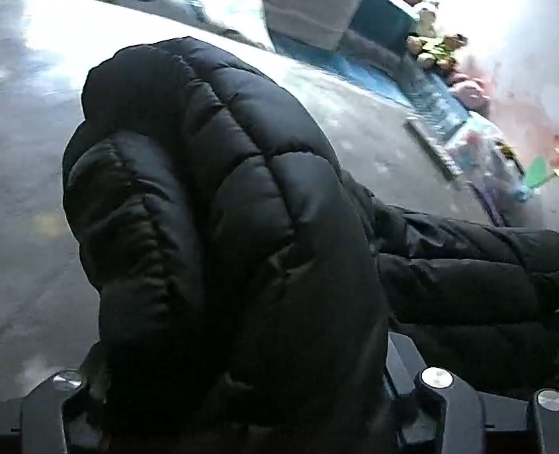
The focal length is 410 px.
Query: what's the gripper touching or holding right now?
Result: a black quilted puffer garment
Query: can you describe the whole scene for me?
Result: a black, puffy quilted garment fills much of the view, bunched up between the gripper parts at the bottom edge. behind it is a shiny grey surface, with some blue items toward the top. a few plush-looking toys and a jumble of colorful things sit off to the upper right.
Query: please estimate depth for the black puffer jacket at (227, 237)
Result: I'd estimate 90mm.
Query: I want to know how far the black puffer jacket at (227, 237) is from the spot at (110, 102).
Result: roughly 60mm
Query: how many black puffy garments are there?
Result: just one
